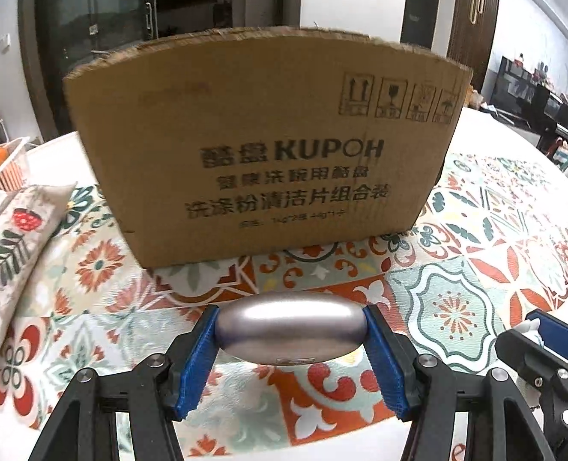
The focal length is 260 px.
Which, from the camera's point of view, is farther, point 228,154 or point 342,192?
point 342,192

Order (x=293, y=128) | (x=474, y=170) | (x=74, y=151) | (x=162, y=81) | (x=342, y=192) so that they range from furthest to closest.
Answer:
(x=74, y=151) → (x=474, y=170) → (x=342, y=192) → (x=293, y=128) → (x=162, y=81)

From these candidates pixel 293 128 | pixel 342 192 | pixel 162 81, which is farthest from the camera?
pixel 342 192

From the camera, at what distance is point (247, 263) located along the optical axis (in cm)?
19.2

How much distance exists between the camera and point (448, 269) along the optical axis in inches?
7.42

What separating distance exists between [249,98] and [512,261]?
0.279 meters

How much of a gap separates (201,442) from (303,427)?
5.8 cm

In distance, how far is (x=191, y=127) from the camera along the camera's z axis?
0.370ft

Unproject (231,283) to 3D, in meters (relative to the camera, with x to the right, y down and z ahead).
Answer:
(-0.037, 0.037, 0.179)

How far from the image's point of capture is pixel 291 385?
0.130m

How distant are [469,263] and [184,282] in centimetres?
23.8

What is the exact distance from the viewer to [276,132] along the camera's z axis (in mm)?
124

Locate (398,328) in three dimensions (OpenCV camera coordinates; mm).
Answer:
(76, 65, 154)

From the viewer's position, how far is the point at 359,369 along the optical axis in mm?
137

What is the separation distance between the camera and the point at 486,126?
0.503 meters

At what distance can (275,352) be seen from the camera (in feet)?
0.300

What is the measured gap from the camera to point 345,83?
4.34 inches

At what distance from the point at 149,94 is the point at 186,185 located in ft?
0.180

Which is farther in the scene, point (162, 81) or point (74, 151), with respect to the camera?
point (74, 151)

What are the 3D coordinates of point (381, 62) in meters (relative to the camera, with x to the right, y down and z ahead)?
(0.047, -0.083, 0.103)

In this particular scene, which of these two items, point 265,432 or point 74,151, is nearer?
point 265,432

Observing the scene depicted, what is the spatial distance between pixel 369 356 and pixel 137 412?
90 mm

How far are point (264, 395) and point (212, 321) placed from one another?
6.3cm
